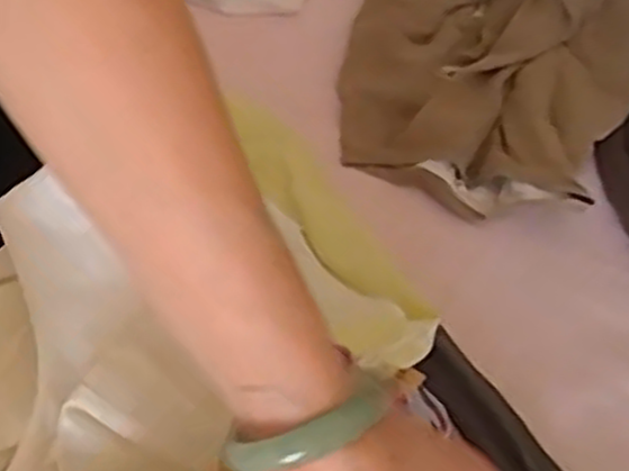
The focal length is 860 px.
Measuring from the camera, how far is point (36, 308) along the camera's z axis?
46.0cm

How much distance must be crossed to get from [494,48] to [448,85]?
58 millimetres

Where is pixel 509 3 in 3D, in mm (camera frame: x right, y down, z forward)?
(171, -208, 792)

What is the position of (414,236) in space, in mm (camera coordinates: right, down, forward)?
(71, 0, 649)

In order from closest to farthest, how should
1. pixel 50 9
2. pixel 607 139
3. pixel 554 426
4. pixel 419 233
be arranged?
pixel 50 9 → pixel 554 426 → pixel 419 233 → pixel 607 139

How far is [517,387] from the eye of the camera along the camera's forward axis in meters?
0.581

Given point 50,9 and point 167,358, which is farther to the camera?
point 167,358

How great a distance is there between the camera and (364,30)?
2.440 feet

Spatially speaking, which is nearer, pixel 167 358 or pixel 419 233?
pixel 167 358

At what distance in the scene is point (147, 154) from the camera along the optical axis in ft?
0.921

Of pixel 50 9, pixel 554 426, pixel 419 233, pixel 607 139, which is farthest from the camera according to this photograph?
pixel 607 139

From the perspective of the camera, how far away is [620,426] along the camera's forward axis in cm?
58.3

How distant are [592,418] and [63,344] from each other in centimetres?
33.7

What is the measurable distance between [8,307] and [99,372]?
0.299 feet

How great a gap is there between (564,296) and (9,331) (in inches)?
15.17

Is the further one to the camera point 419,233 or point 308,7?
point 308,7

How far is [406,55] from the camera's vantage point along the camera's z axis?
0.727 meters

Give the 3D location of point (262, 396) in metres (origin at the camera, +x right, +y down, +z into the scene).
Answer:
(-0.019, 0.057, 0.309)

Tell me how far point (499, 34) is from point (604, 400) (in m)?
0.325

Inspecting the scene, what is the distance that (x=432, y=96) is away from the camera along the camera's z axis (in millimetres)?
706

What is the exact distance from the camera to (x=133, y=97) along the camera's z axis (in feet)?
0.888

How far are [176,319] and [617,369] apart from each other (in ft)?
1.283

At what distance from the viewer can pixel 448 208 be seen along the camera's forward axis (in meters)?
0.663
